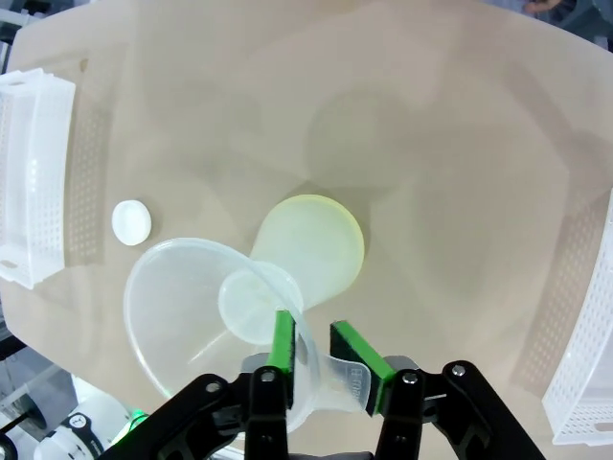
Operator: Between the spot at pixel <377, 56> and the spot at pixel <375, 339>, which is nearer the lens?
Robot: the spot at pixel <377, 56>
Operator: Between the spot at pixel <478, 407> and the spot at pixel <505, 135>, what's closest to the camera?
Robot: the spot at pixel <478, 407>
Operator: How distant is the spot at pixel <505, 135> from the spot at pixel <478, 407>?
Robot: 28.6 cm
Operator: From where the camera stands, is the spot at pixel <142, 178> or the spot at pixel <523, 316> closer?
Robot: the spot at pixel <523, 316>
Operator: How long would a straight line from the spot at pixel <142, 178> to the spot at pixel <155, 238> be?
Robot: 7.2 cm
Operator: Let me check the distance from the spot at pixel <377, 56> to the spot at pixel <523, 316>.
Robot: 30.2 cm
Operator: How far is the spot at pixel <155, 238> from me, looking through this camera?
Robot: 38.3 cm
